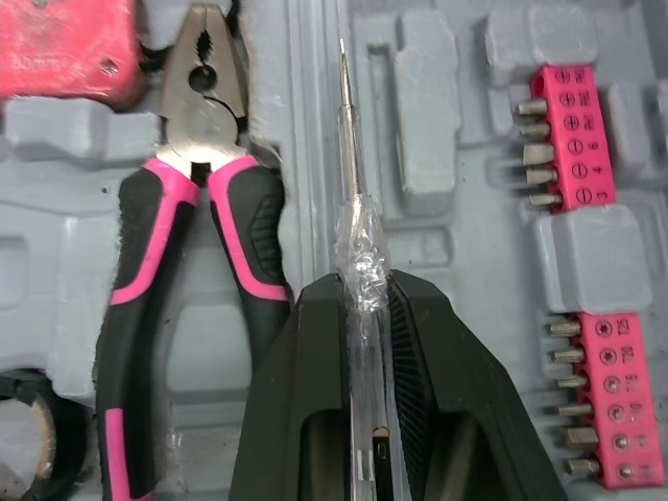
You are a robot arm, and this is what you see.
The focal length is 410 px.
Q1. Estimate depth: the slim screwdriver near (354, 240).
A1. 95 mm

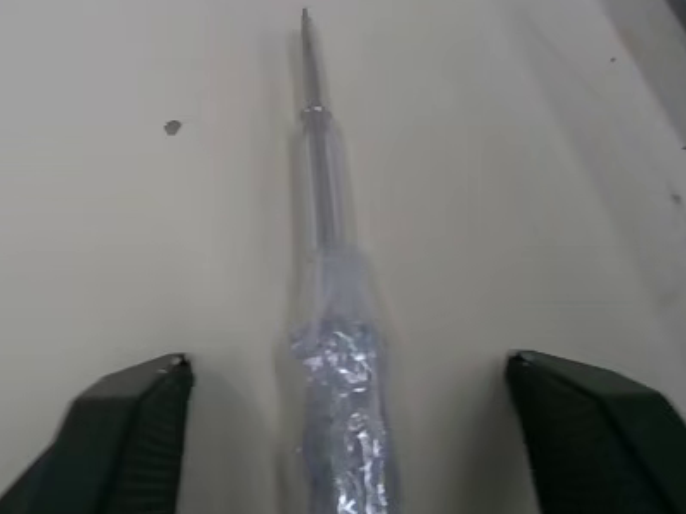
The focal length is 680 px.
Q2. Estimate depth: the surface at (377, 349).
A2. 105 mm

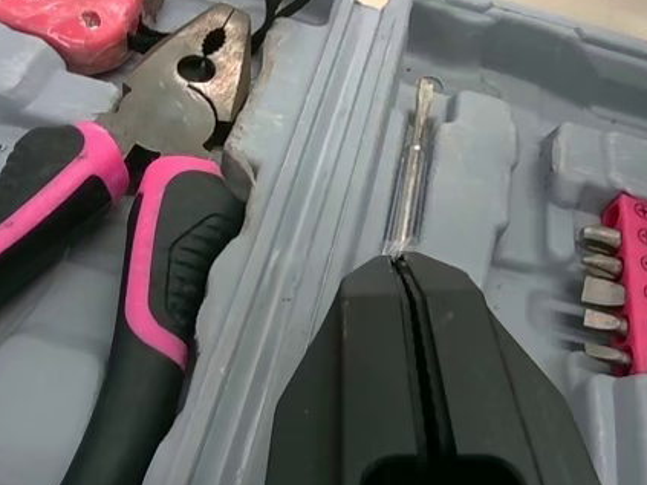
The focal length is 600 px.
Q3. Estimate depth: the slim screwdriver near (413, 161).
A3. 141 mm

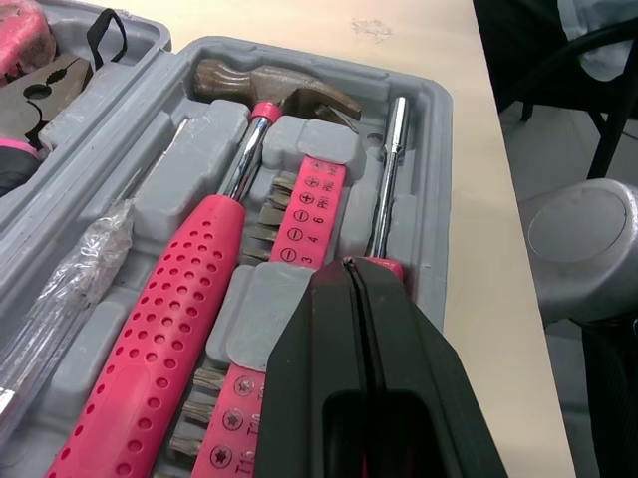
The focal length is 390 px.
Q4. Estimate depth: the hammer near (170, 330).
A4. 94 mm

